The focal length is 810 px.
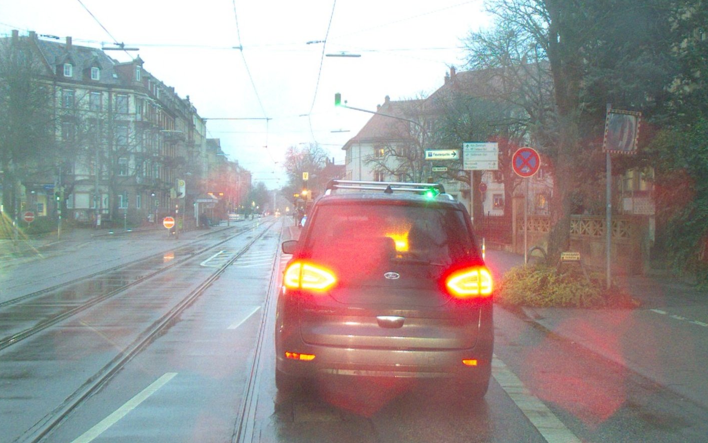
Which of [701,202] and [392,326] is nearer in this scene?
[392,326]

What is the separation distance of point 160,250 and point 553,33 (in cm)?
3553

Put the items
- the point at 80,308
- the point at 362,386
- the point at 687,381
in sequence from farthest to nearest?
the point at 80,308, the point at 687,381, the point at 362,386

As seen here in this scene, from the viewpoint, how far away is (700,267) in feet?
54.5

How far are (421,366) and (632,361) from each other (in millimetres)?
3947

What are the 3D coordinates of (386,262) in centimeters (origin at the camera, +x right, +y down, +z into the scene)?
(25, 30, 618)

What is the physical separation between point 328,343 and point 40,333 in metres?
6.01

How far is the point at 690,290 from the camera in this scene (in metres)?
15.9

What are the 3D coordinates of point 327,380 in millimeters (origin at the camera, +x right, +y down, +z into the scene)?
(-196, 1139, 6110)

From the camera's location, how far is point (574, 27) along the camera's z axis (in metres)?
16.6

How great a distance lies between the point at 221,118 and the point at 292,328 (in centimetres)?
4170

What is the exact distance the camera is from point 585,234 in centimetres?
2347

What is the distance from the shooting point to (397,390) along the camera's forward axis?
237 inches

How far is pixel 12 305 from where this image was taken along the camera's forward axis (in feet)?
45.0

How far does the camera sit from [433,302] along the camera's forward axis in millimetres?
6115

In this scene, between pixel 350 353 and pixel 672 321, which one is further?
pixel 672 321

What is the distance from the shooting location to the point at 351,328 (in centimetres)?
611

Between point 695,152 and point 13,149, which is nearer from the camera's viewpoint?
point 695,152

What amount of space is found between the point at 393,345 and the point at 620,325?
6761 mm

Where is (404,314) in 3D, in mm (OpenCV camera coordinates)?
(377, 666, 6108)

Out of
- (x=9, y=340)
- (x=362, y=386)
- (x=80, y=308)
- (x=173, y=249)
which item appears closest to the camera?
(x=362, y=386)

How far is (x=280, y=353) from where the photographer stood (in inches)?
241

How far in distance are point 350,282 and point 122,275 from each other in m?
41.8
